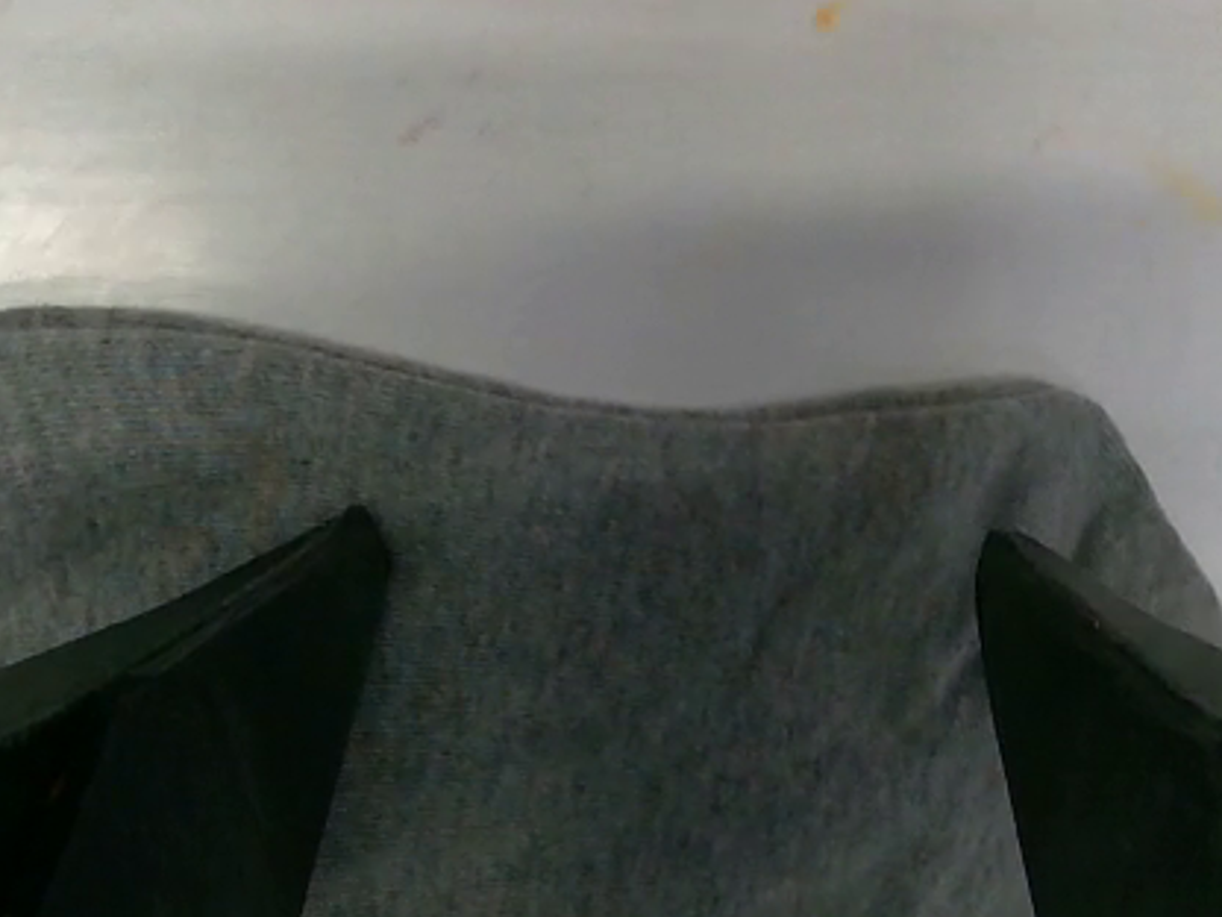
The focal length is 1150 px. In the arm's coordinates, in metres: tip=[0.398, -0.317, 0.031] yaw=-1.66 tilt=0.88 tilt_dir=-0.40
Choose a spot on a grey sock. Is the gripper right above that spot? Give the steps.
Grey sock: pixel (674, 700)
Spot straight below the gripper: (642, 536)
Error right in the image ≈ 0.004 m
Error up in the image ≈ -0.025 m
Image right, in the arm's axes = (cos(yaw), sin(yaw)) = (cos(-1.66), sin(-1.66)) = (-0.089, -0.996)
Image up, in the arm's axes = (-sin(yaw), cos(yaw)) = (0.996, -0.089)
Move = error right * image right + error up * image up = 0.004 * (-0.089, -0.996) + (-0.025) * (0.996, -0.089) = (-0.025, -0.002) m
New position = tip + move = (0.398, -0.317) + (-0.025, -0.002) = (0.373, -0.319) m
Distance to move = sqrt((-0.025)^2 + (-0.002)^2) = 0.025 m
Lined up (within 0.02 m)? 0.025 >= 0.02, so no
